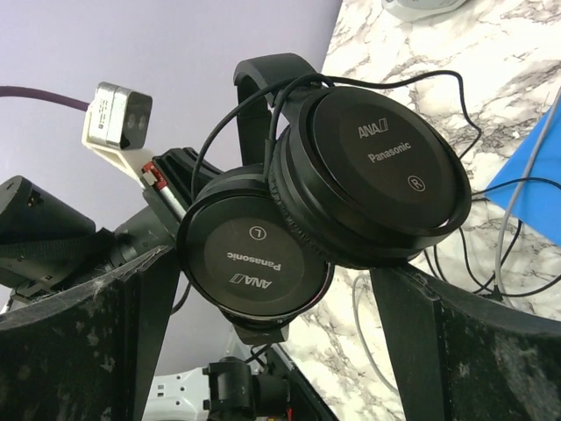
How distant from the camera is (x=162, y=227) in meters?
0.250

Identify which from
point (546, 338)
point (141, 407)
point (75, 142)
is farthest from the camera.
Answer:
point (75, 142)

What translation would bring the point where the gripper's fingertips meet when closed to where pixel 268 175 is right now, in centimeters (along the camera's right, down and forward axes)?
(0.0, -3.4, -1.7)

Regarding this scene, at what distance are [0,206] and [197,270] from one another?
0.544 ft

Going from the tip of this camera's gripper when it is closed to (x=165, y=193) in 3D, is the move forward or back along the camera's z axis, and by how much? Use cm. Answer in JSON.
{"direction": "forward", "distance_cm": 9.1}

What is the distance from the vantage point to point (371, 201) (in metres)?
0.103

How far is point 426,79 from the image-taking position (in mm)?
465

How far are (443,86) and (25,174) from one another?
694mm

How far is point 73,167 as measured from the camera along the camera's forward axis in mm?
636

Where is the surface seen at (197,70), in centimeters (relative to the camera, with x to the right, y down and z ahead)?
(-17.3, -28.8, 69.1)

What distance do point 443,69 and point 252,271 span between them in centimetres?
42.4

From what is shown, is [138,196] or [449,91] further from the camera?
[138,196]

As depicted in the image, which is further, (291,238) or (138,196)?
(138,196)

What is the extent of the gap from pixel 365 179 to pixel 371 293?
39.1 cm

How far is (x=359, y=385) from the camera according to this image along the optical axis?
447 mm

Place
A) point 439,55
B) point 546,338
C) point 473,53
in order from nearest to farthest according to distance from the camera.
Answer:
point 546,338
point 473,53
point 439,55

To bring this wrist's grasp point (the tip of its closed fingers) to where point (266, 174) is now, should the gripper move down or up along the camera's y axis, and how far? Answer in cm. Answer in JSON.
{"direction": "up", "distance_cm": 3.4}

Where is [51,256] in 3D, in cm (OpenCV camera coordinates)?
(-16.4, 3.1, 24.1)

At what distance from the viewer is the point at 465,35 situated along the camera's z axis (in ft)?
1.390

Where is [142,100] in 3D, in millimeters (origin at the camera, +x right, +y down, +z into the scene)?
(-103, -82, 249)

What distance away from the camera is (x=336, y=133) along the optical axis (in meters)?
0.113

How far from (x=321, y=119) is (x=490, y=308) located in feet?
0.240

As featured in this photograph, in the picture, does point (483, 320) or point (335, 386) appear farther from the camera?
point (335, 386)

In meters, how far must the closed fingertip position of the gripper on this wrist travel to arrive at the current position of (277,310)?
0.023

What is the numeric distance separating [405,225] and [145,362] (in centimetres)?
9.7

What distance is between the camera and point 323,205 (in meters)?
0.103

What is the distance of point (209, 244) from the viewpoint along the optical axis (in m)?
0.142
